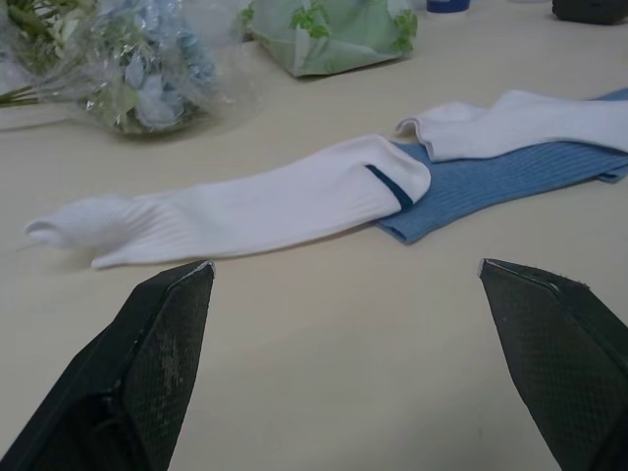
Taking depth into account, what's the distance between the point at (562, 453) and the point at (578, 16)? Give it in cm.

59.7

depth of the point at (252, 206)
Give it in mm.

234

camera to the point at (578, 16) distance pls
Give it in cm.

48.6

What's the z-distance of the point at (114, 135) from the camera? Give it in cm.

33.9

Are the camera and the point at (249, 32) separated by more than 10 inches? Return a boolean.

true

